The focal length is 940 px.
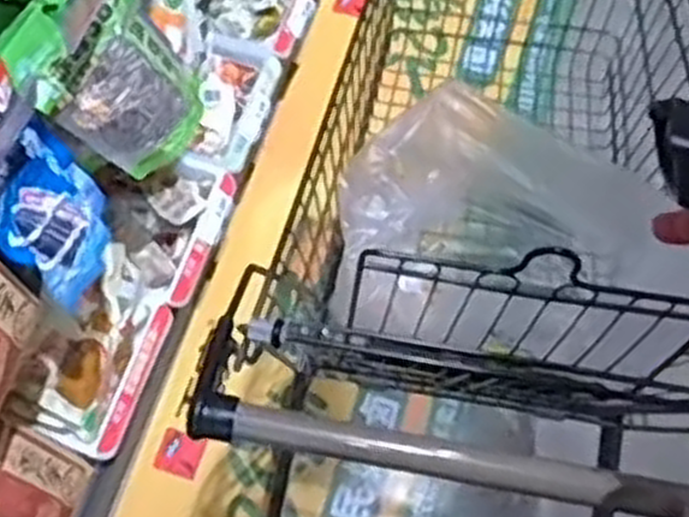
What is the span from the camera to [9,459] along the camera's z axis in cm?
117.2

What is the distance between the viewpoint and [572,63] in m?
1.32

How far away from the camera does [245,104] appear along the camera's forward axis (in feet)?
5.35

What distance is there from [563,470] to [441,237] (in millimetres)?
636

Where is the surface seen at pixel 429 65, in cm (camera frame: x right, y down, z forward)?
(11.8, -27.0, 132.5)

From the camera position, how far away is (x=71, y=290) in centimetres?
104.7

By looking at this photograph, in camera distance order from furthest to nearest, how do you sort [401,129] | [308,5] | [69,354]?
[308,5], [69,354], [401,129]

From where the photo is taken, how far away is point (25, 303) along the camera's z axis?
1000 millimetres

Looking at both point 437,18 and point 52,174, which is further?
point 437,18

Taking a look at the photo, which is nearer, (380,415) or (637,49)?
(637,49)

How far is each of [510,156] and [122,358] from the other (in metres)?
0.63

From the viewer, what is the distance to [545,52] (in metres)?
1.31

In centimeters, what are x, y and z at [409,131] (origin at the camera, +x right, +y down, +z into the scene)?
(7.3, -14.4, 107.2)

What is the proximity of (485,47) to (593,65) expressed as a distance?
14.9 centimetres

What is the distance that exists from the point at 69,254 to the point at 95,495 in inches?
20.22

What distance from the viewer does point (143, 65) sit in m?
1.09

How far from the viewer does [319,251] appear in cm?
105.0

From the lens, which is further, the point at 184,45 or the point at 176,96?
the point at 184,45

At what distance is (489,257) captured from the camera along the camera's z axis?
121.5cm

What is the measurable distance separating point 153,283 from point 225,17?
56.2cm

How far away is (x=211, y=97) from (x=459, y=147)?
25.42 inches

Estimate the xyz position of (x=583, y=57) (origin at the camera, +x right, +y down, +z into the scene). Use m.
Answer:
(0.324, -0.275, 1.308)

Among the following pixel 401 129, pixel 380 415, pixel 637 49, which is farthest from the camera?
pixel 380 415
